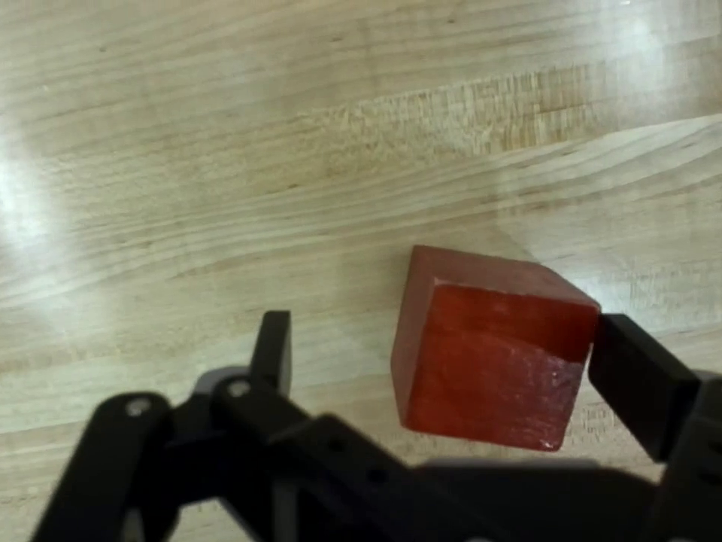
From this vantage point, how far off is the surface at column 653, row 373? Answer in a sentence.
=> In camera coordinates, the surface at column 653, row 373 has a depth of 0.132 m.
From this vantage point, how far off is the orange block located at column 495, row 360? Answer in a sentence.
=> In camera coordinates, the orange block located at column 495, row 360 has a depth of 0.164 m.
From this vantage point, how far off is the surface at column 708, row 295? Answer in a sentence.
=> In camera coordinates, the surface at column 708, row 295 has a depth of 0.216 m.
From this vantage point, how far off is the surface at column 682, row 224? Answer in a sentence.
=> In camera coordinates, the surface at column 682, row 224 has a depth of 0.209 m.
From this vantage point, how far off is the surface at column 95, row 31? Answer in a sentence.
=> In camera coordinates, the surface at column 95, row 31 has a depth of 0.194 m.
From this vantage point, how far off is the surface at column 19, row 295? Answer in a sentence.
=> In camera coordinates, the surface at column 19, row 295 has a depth of 0.211 m.
